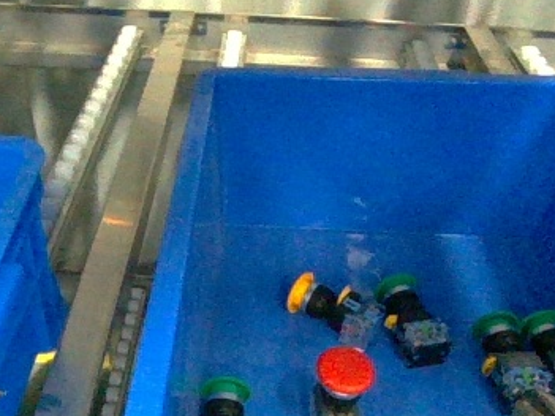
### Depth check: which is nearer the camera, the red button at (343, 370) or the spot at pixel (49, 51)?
the red button at (343, 370)

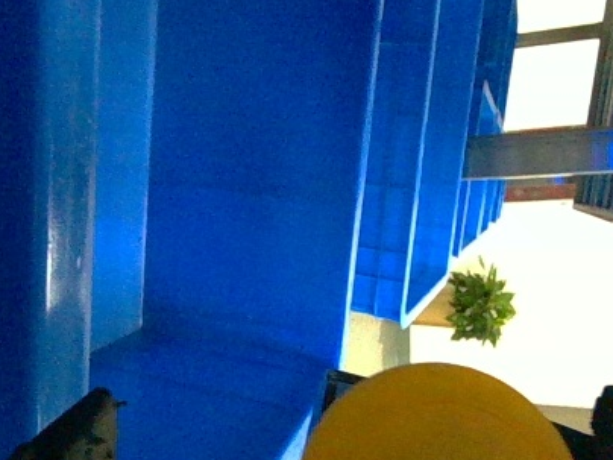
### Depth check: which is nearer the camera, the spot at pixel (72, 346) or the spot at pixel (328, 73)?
the spot at pixel (72, 346)

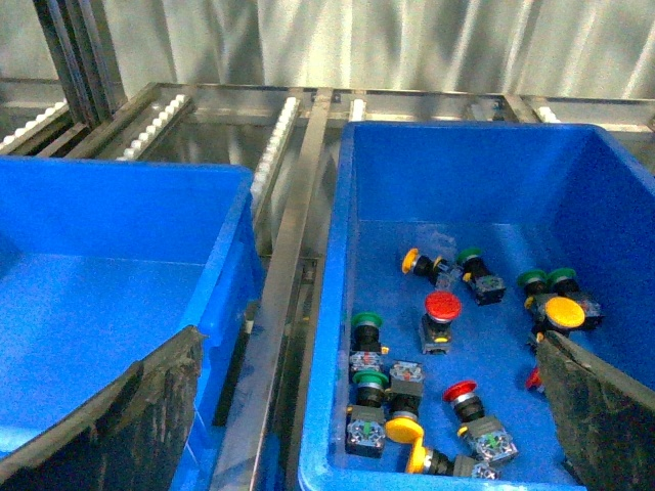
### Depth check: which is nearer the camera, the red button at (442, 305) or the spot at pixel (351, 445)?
the spot at pixel (351, 445)

